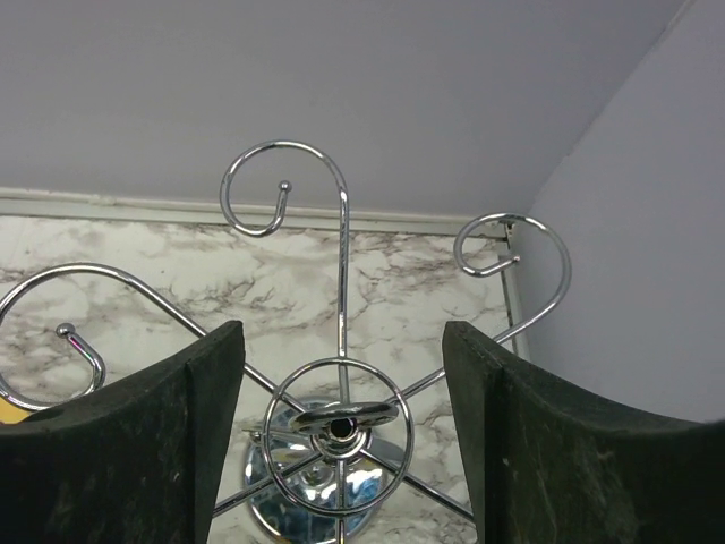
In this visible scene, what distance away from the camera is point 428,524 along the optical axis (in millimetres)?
444

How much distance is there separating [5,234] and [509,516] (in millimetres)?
629

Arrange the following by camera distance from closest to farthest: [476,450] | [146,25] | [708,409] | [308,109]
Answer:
[476,450] → [708,409] → [146,25] → [308,109]

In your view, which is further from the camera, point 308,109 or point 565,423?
point 308,109

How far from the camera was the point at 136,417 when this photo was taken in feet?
0.255

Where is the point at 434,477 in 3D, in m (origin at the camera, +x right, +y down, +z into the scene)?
(0.073, 0.212, 0.463)

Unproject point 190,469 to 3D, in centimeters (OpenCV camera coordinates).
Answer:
(-4.0, 4.5, 10.1)

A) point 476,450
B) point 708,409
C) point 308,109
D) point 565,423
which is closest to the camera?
point 565,423

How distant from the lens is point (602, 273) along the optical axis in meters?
0.458

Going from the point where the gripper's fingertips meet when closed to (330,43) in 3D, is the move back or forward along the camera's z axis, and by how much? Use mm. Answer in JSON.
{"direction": "forward", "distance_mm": 232}

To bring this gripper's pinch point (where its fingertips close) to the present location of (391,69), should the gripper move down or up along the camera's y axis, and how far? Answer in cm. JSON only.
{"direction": "up", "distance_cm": 20.6}

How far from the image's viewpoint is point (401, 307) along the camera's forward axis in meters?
0.543

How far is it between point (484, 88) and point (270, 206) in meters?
0.299

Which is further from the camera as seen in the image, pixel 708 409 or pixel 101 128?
pixel 101 128

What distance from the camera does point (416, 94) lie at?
434mm

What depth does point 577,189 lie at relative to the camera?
1.646ft

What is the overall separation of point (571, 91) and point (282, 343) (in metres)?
0.398

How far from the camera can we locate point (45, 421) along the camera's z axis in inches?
2.81

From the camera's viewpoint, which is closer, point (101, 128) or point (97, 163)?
point (101, 128)

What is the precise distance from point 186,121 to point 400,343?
335 millimetres

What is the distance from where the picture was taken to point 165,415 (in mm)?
89

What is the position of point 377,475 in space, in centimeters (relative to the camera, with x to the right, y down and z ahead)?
(1.3, 20.4, 45.0)

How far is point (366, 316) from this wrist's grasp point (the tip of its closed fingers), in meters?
0.384

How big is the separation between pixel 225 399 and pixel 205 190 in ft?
1.577

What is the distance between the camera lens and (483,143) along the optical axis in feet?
1.632

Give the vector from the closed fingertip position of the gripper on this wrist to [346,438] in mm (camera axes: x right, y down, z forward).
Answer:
(1, 37, 1)

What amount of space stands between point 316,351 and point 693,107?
0.415 meters
